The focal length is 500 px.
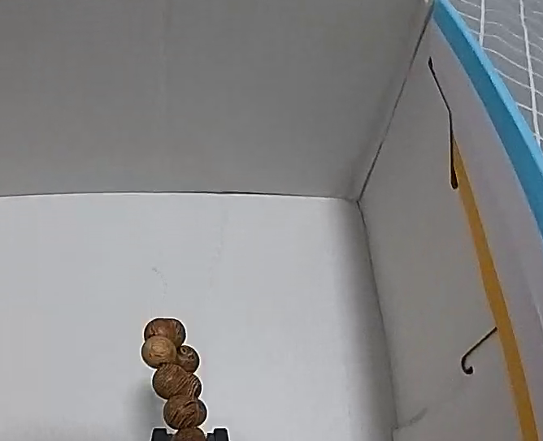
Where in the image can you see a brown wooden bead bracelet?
(177, 398)

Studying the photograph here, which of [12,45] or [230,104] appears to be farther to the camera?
[230,104]

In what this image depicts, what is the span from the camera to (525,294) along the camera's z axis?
0.107 metres

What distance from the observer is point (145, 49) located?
168 mm

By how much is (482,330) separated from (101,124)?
0.157 metres

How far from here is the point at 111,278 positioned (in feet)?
0.652

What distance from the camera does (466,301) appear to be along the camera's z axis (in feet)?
0.443

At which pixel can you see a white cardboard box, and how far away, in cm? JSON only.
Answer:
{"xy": [50, 69], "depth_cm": 16.7}

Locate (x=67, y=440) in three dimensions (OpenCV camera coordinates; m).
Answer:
(-0.073, 0.078, 0.156)

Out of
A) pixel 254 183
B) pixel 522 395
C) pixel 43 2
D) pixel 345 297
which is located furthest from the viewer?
pixel 254 183

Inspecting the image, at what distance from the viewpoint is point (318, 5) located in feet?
0.525

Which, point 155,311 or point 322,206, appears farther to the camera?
point 322,206

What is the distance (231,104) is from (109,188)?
73 mm

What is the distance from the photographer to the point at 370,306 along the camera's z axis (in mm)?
207

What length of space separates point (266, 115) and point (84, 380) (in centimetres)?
12.5

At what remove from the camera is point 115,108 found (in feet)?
0.612

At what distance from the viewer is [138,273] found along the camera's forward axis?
0.202 meters

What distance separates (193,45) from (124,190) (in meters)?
0.085

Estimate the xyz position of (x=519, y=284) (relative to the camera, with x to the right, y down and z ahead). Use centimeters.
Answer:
(6.0, 1.3, 11.0)
